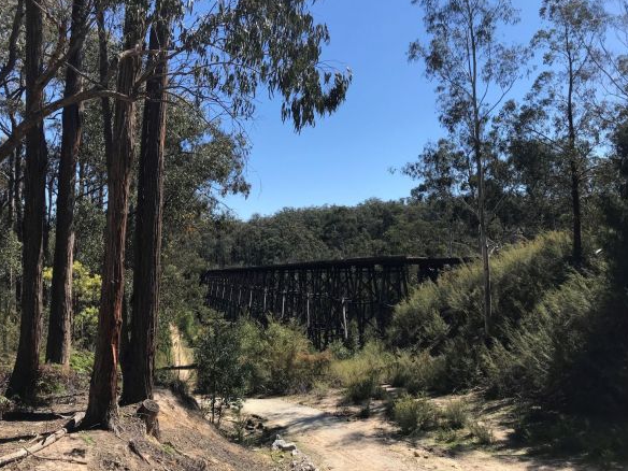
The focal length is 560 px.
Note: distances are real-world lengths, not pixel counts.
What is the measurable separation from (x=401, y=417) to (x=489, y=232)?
88.3 ft

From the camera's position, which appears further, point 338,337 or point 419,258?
point 338,337

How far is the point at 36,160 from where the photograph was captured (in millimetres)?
7803

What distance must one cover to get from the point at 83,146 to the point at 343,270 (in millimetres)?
15446

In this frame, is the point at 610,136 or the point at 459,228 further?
the point at 459,228

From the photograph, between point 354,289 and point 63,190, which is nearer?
point 63,190

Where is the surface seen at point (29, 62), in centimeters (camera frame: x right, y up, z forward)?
(-370, 224, 733)

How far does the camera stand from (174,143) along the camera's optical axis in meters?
15.5

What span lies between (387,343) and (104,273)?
1522 centimetres

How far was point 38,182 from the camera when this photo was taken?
7699 millimetres

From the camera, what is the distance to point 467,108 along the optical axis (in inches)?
604

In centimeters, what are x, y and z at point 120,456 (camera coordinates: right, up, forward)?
(-152, -174, 444)

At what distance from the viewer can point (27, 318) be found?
23.1ft

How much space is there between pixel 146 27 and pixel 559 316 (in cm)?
863

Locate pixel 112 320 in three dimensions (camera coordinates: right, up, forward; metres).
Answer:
(-1.83, -0.77, 5.11)

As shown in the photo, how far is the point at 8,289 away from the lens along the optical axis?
23.8m

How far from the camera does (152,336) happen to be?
22.9 feet

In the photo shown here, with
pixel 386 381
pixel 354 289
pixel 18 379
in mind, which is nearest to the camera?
pixel 18 379

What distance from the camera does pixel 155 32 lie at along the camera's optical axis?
676cm

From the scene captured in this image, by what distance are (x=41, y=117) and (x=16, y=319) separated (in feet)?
35.0

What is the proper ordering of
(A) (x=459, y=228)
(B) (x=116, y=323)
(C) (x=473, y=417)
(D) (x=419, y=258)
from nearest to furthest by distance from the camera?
(B) (x=116, y=323), (C) (x=473, y=417), (D) (x=419, y=258), (A) (x=459, y=228)

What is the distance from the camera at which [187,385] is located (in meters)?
11.0

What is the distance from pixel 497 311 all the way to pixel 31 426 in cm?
1228
